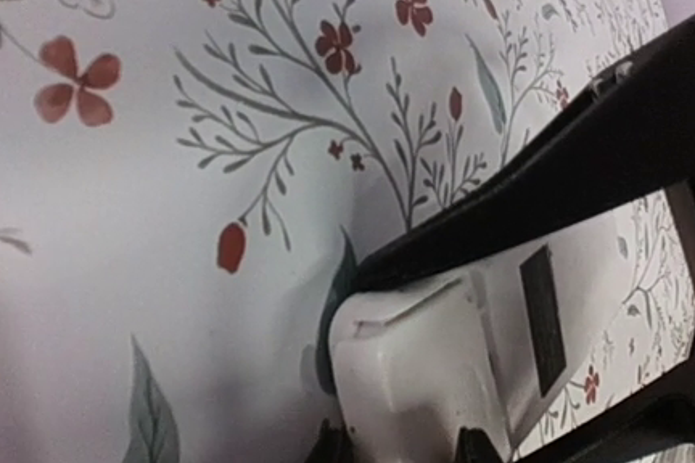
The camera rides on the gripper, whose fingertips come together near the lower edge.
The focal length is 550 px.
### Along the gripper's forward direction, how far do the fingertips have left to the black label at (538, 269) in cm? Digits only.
5

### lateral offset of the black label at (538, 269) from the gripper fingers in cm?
right 3

